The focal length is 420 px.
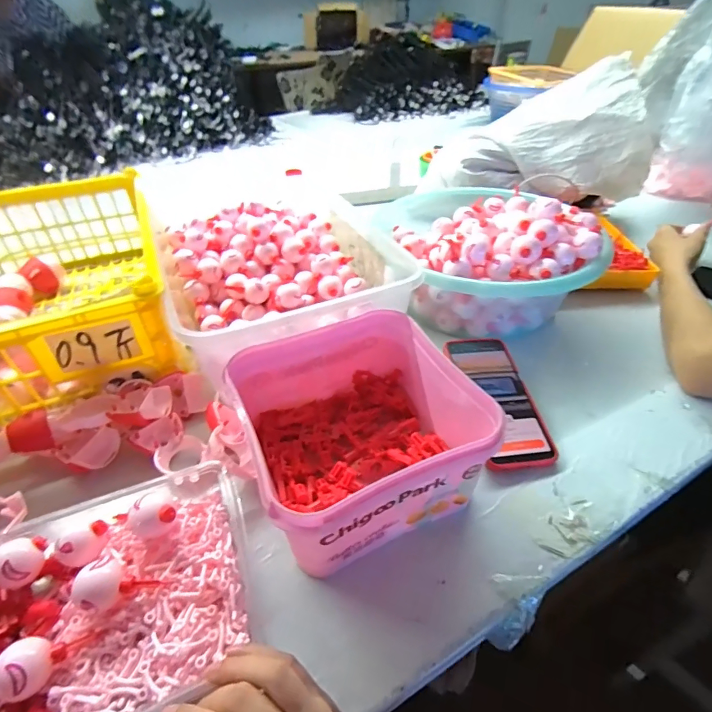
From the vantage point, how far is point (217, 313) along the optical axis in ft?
1.984

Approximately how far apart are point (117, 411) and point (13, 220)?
51.6 centimetres

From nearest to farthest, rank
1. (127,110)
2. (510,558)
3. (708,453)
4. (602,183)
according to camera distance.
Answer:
(510,558)
(708,453)
(602,183)
(127,110)

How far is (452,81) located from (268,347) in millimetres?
1686

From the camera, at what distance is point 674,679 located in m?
0.730

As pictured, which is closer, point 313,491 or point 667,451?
point 313,491

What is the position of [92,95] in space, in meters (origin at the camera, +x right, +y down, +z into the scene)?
(-0.753, -0.743, 1.211)

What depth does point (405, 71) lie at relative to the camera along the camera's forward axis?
1632mm

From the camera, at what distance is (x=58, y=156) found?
1144 millimetres

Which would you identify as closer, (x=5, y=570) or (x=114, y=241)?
(x=5, y=570)

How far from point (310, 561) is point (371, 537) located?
0.052m

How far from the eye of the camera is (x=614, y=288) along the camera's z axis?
0.635 metres

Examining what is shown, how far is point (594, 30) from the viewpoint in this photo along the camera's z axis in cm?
109.8

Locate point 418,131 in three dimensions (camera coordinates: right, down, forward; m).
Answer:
(0.218, -0.789, 1.487)

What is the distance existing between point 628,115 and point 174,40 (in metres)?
1.206

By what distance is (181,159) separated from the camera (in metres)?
1.285

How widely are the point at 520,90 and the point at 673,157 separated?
0.614m

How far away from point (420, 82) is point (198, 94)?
33.51 inches

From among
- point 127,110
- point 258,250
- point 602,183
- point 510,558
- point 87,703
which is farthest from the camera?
point 127,110

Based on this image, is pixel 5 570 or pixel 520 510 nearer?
pixel 5 570

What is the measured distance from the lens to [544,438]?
0.433 meters

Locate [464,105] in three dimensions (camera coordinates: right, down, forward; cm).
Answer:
(42.3, -98.0, 165.8)

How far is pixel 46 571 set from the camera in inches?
13.57
